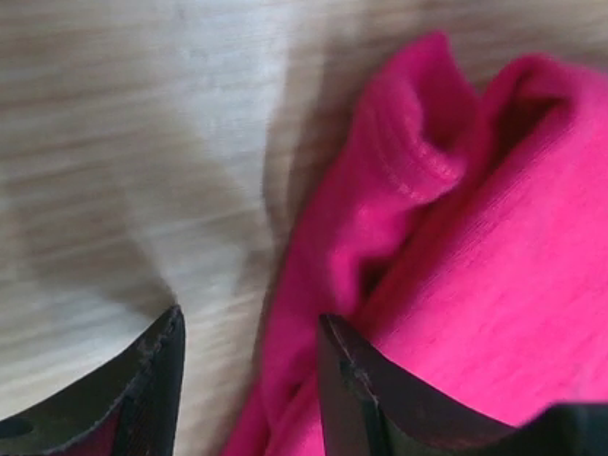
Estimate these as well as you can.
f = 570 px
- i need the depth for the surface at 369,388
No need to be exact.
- 9 centimetres
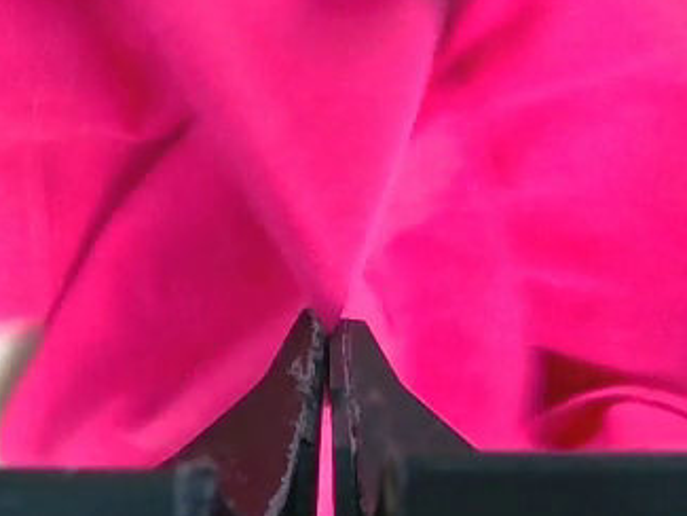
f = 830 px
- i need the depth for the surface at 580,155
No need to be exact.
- 24 centimetres
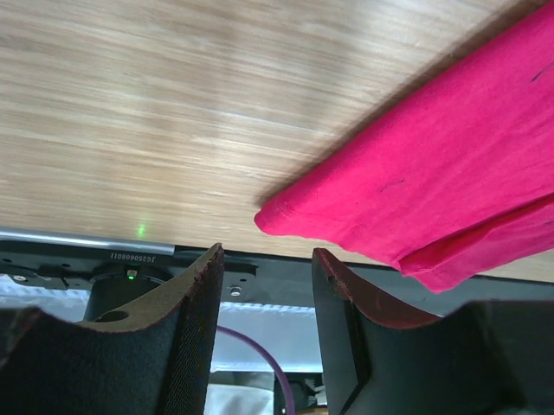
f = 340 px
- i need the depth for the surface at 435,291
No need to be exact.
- 32 centimetres
